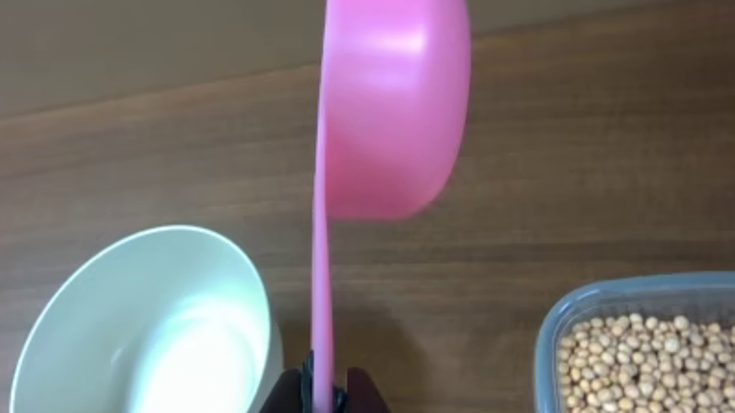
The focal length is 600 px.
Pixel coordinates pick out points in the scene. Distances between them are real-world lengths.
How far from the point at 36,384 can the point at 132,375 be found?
2.51 inches

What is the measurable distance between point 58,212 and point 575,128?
1.590 feet

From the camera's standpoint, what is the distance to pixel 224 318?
40.2 cm

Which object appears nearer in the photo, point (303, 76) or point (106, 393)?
point (106, 393)

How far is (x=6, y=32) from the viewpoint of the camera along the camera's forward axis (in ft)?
1.899

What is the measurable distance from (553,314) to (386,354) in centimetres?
13.0

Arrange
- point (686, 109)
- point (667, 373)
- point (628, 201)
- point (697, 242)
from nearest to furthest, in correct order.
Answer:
point (667, 373)
point (697, 242)
point (628, 201)
point (686, 109)

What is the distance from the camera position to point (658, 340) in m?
0.318

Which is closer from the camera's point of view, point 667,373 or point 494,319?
point 667,373

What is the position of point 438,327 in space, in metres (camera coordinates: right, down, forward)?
(0.047, 0.081, 0.411)

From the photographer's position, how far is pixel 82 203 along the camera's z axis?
1.884ft

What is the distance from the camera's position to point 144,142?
0.600 metres

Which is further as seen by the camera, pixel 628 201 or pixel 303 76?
pixel 303 76

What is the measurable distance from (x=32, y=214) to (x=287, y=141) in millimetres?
278

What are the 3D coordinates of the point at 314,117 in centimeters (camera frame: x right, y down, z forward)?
(-5.0, -8.4, 55.4)

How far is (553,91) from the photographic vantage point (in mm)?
496

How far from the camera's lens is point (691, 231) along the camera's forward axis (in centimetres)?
40.3

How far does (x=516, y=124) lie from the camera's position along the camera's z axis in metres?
0.487

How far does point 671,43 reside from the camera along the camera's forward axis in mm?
491

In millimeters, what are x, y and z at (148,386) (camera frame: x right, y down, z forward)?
(-149, 122, 402)

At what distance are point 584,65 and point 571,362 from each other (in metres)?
0.283

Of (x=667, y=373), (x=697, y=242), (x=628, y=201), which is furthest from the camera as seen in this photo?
(x=628, y=201)

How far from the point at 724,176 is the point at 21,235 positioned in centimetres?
60.6
